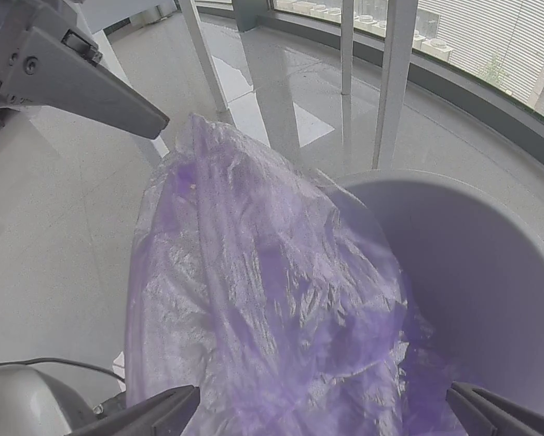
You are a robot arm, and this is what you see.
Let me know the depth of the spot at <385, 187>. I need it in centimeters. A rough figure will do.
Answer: Roughly 19 centimeters.
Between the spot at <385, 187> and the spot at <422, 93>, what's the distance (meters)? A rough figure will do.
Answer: Roughly 0.62 meters.
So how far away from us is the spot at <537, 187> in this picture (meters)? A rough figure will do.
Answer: Roughly 0.38 meters.
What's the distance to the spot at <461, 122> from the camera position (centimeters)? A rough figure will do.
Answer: Roughly 53 centimeters.
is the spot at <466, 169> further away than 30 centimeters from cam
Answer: Yes.
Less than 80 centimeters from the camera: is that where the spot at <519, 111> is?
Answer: Yes.
